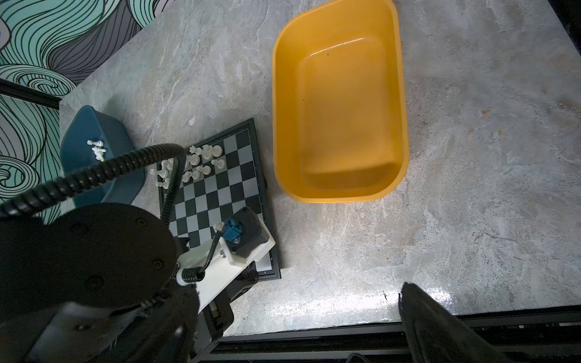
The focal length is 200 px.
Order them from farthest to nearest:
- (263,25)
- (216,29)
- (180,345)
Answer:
1. (216,29)
2. (263,25)
3. (180,345)

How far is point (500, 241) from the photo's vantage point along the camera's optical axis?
0.233 m

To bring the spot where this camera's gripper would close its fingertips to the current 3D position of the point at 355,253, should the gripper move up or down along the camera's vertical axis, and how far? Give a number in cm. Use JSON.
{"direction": "down", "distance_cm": 4.9}

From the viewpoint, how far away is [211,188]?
0.372 metres

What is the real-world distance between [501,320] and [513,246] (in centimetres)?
7.8

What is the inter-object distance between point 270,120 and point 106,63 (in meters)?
0.599

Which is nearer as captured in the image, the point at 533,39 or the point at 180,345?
the point at 180,345

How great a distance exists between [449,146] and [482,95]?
68 mm

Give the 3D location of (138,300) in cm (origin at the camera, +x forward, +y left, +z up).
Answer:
(9.5, 7.5, -5.3)

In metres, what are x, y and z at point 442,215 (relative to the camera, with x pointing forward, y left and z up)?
(0.256, -0.179, -0.043)

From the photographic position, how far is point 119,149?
44.5cm

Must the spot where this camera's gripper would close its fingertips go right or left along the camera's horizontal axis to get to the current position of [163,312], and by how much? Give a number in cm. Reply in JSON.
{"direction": "left", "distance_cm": 4.8}

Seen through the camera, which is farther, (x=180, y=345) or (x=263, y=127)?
(x=263, y=127)

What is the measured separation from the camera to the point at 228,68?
414 mm

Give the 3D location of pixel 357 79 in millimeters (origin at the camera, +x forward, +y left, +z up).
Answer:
(308, -87, 140)

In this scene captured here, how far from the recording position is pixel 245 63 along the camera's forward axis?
39.8cm

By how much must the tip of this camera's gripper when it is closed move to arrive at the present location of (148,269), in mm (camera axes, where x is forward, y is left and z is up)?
(12, 78, 6)

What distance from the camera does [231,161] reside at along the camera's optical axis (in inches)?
14.19

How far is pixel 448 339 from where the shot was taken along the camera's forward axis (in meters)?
0.064

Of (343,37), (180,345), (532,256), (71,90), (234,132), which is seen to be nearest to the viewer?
(180,345)

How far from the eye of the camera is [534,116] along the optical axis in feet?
0.760

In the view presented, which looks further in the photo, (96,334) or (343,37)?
(343,37)

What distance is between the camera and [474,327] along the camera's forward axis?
0.234m

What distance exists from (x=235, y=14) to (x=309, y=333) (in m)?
0.565

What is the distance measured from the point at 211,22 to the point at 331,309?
0.571 metres

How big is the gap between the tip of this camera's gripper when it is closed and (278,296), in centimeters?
26.6

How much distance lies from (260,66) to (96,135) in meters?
0.491
